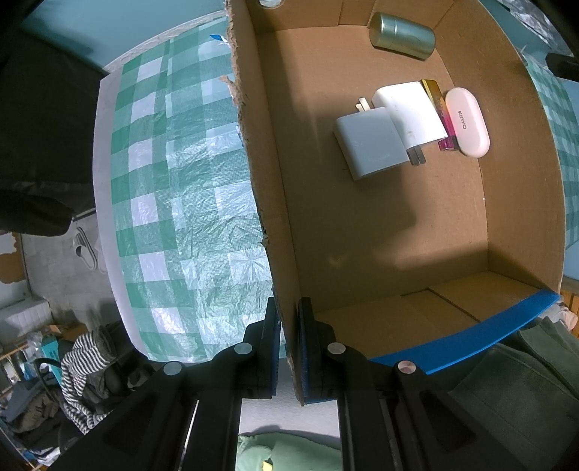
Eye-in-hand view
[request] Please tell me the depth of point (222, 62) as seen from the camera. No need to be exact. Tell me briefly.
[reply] Looking through the camera, point (222, 62) is about 18 cm away.
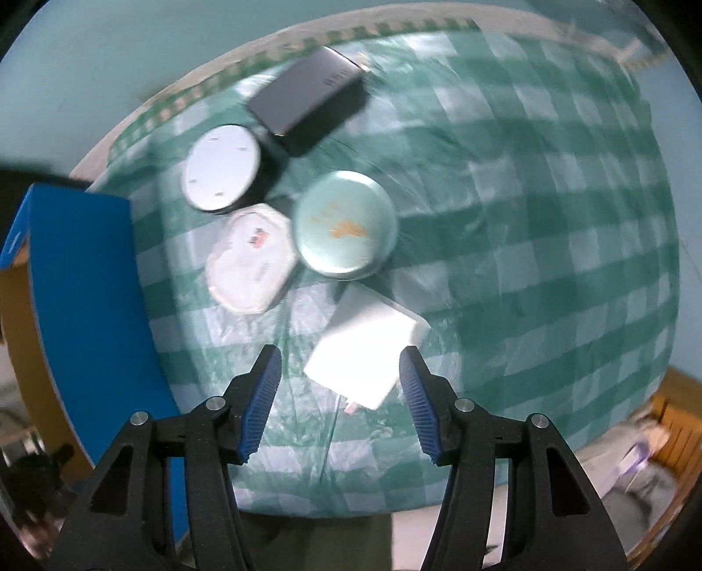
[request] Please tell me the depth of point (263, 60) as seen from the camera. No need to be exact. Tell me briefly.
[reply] Looking through the camera, point (263, 60) is about 46 cm away.
